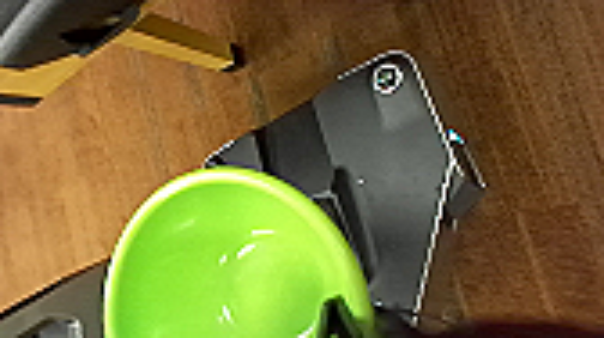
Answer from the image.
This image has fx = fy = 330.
Q: How far from the camera would you say the round fitting at pixel [386, 80] is in centimetres? Answer in a sentence.
A: The distance between the camera and the round fitting at pixel [386, 80] comes out to 62.2 centimetres.
Q: Give the depth of the spot at [566, 239] relative to the camera. Measure in centimetres. Answer in a sentence.
A: The depth at the spot at [566, 239] is 73.5 centimetres.
Q: What distance separates the spot at [127, 195] from the camera in centimetres? Answer in a sentence.
A: From the viewpoint of this photo, the spot at [127, 195] is 164.2 centimetres away.
Q: How far into the scene is the spot at [106, 109], counting from the camera in centimetres? Answer in a sentence.
A: In camera coordinates, the spot at [106, 109] has a depth of 166.6 centimetres.
Q: Quick check: how far is the spot at [573, 138] from the round fitting at pixel [386, 80] in centimetres? Answer in a sentence.
A: Between the spot at [573, 138] and the round fitting at pixel [386, 80], the distance is 45.7 centimetres.
Q: How much distance separates the camera from the spot at [217, 44] in centimetres? Answer in a sentence.
A: Measured from the camera, the spot at [217, 44] is 105.3 centimetres away.
Q: What's the range from the camera to the spot at [573, 138] in centimetres? Answer in a sentence.
A: The distance between the lens and the spot at [573, 138] is 71.3 centimetres.
Q: Compared with the spot at [134, 80], is the spot at [548, 307] closer to the camera? (Y/N)
A: Y.
